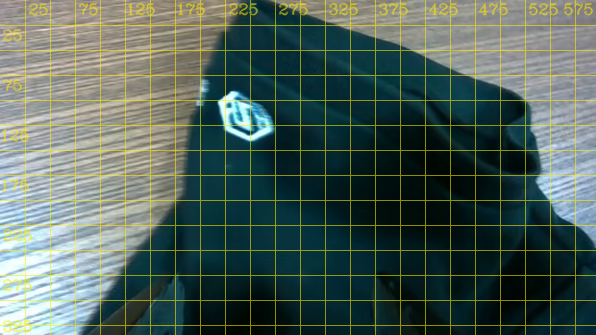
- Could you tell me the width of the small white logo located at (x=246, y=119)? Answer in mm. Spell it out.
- fifteen millimetres
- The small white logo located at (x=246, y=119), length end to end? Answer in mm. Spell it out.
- twenty-two millimetres
